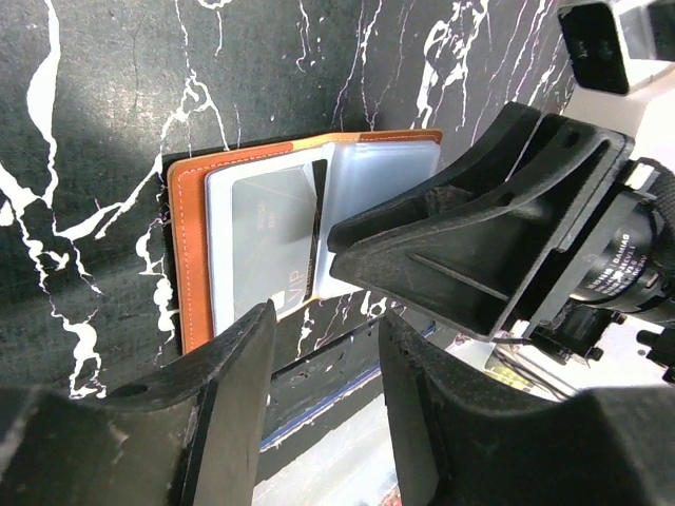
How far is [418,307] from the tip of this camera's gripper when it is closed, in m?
0.063

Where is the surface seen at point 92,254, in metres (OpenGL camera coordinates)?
(-0.084, 0.001, -0.144)

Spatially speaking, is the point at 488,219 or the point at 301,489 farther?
the point at 301,489

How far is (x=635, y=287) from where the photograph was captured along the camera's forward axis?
0.632 feet

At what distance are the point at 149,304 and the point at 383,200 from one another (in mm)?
130

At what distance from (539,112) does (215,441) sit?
0.659 feet

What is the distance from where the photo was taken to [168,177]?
0.484ft

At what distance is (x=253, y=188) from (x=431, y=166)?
112 mm

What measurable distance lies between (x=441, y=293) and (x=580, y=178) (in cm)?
7.5

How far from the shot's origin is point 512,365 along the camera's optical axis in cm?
82.2

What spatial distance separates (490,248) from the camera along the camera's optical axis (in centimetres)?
18.6

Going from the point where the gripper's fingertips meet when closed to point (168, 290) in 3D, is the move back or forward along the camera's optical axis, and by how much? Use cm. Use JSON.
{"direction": "forward", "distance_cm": 2.6}

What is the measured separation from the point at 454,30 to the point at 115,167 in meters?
0.200

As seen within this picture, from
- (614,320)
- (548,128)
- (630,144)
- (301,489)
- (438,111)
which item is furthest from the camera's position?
(614,320)

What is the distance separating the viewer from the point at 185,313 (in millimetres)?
180

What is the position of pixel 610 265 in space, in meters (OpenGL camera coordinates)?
(0.126, -0.004, -0.185)

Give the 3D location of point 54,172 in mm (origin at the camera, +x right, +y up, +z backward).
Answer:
(-84, 25, -124)

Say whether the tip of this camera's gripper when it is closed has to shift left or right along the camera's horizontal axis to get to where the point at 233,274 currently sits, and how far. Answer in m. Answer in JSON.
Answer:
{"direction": "left", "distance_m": 0.041}

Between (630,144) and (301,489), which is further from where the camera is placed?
(301,489)

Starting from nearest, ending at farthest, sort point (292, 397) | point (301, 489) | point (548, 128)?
point (548, 128) → point (292, 397) → point (301, 489)

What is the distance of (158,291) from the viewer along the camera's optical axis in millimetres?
173

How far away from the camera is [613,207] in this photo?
164 mm

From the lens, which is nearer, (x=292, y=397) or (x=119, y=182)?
(x=119, y=182)

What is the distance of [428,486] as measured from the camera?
0.233 ft

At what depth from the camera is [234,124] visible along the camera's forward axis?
161 mm

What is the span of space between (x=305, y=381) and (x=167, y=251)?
0.182 meters

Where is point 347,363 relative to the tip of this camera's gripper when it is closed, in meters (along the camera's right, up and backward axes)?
(0.017, -0.072, -0.201)
